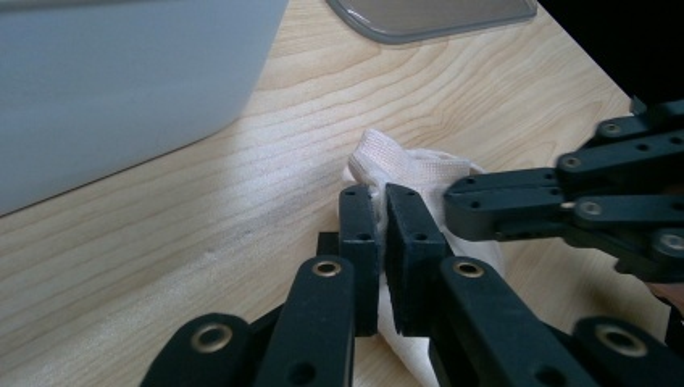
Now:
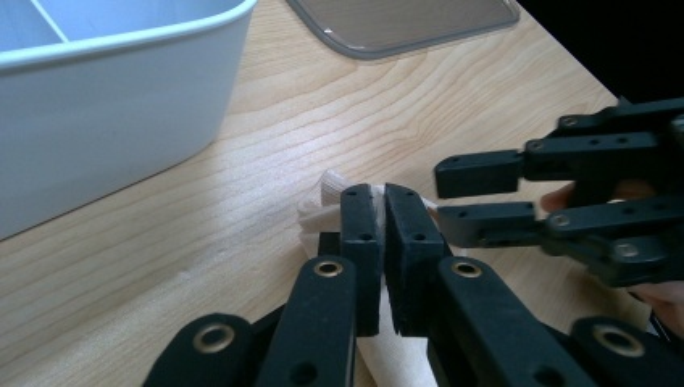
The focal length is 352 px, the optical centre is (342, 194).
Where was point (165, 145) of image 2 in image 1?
[194, 116]
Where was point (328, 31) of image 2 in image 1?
[352, 12]
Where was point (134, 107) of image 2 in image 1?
[173, 66]
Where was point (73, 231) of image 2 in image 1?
[93, 204]
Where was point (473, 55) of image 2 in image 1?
[493, 47]
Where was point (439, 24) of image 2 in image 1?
[460, 14]
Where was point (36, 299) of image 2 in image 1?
[54, 275]
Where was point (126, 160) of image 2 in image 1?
[154, 129]
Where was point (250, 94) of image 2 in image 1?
[275, 71]
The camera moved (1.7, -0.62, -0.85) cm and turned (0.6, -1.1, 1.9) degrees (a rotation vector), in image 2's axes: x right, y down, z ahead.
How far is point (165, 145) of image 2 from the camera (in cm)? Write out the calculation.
Same point in image 1: (194, 116)
Lens distortion: small
Corrected for the turn = (194, 116) rotated by (-0.6, 1.1, -1.9) degrees = (200, 125)
Disparity in x = 200 - 165 = 35 px
Pixels from centre = 200 - 342 = -142 px
Depth = (focal length * move right - pixels from centre * move ahead) / disparity = (352 * 1.7 - (-142) * (-0.85)) / 35 = (598.4 - 120.7) / 35 = 477.7 / 35 = 13.6 cm
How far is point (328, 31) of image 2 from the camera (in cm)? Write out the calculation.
Same point in image 1: (352, 12)
Lens distortion: small
Corrected for the turn = (352, 12) rotated by (-0.6, 1.1, -1.9) degrees = (353, 16)
Disparity in x = 353 - 328 = 25 px
Pixels from centre = 353 - 342 = 11 px
Depth = (focal length * move right - pixels from centre * move ahead) / disparity = (352 * 1.7 - 11 * (-0.85)) / 25 = (598.4 - (-9.35)) / 25 = 607.75 / 25 = 24.3 cm
